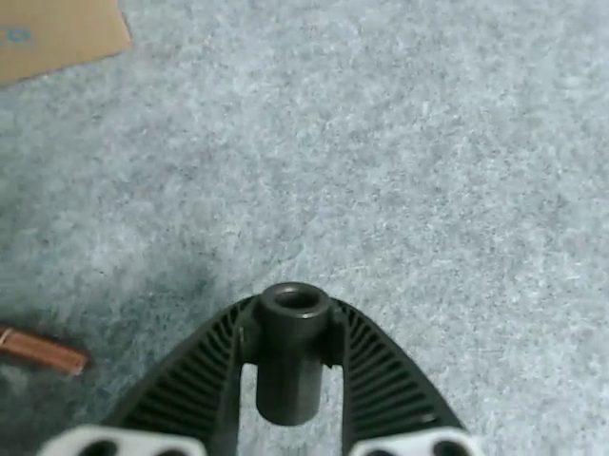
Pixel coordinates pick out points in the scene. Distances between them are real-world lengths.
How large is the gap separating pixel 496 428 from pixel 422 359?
0.036m

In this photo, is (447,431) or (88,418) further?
(88,418)

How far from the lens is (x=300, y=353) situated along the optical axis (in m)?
0.112

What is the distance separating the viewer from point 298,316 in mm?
108

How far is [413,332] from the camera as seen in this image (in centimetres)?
16.9

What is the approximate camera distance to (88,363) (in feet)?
0.510

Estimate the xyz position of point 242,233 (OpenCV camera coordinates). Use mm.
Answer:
(-30, 2, 174)

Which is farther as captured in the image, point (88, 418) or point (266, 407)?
point (88, 418)

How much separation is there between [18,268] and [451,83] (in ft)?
0.657

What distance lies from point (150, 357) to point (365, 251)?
0.300ft

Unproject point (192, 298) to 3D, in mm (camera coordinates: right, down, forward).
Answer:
(-47, 27, 165)

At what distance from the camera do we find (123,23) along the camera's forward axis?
173 mm

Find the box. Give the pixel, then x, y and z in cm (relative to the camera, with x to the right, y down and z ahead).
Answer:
[57, 32], at (-10.1, -7.6, 16.7)

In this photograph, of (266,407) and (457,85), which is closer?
(266,407)

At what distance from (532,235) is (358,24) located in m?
0.128

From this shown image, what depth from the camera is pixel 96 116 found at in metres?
0.183

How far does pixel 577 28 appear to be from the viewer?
8.77 inches

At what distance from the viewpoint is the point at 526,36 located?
21.8cm
